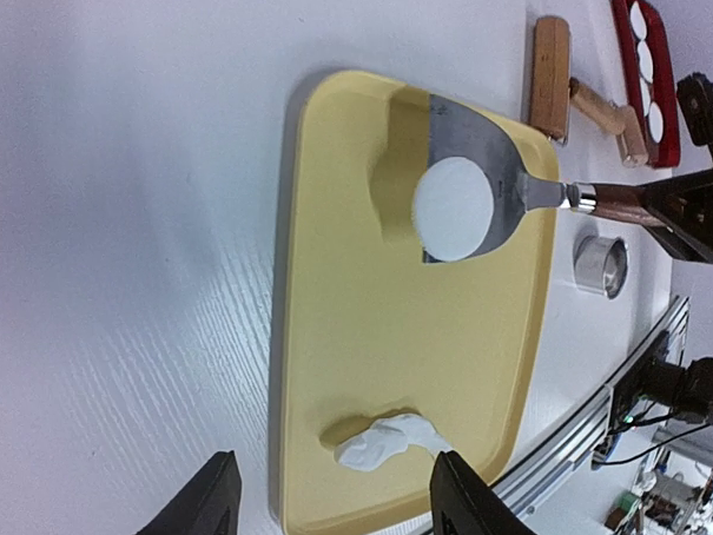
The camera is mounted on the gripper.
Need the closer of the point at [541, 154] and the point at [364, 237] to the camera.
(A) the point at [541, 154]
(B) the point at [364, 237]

B

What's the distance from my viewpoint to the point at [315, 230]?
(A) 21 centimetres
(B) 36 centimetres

A

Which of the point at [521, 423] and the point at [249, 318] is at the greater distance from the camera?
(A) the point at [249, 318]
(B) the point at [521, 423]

B

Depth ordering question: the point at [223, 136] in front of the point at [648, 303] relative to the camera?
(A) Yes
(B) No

A

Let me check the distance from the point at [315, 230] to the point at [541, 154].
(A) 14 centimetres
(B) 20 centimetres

B

